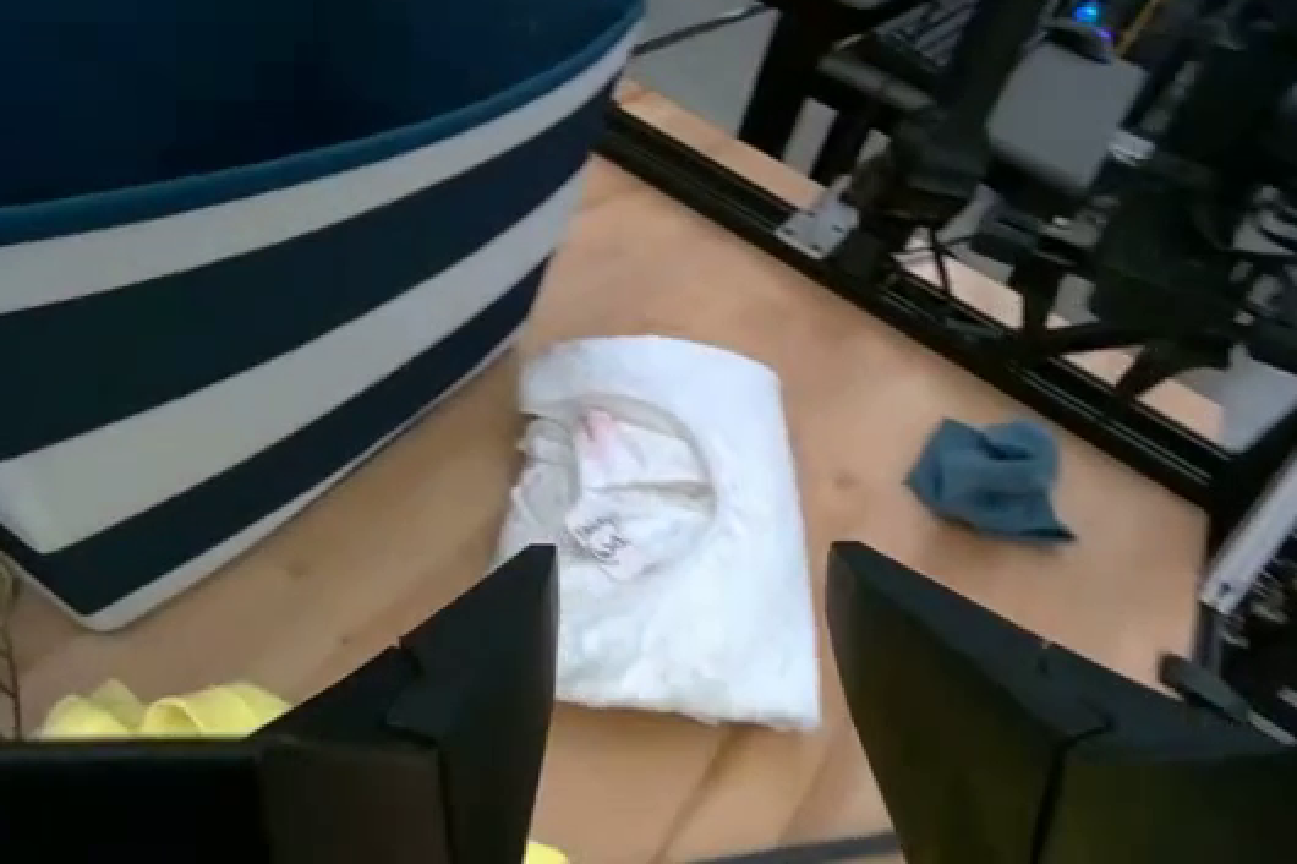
How wide is the white cloth, so I know how far to open the claw? In centimeters, please. A rough figure will do. Tell me briefly.

Roughly 18 cm.

